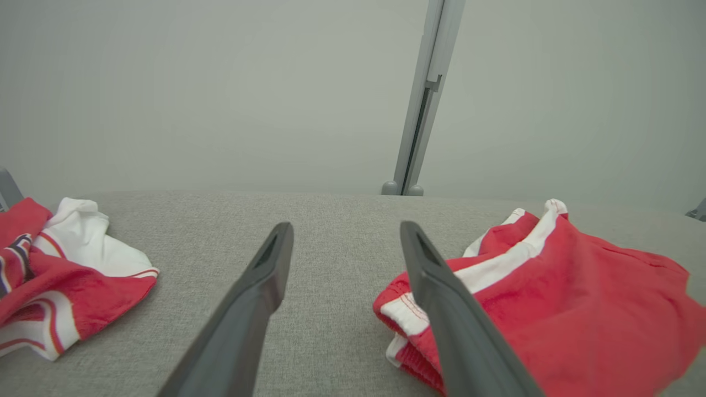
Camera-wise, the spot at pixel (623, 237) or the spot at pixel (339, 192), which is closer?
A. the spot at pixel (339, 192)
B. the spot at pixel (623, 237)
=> B
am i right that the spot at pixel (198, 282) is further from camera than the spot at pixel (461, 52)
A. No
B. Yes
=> A
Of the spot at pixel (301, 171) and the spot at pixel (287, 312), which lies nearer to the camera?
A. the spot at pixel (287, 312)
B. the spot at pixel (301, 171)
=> A
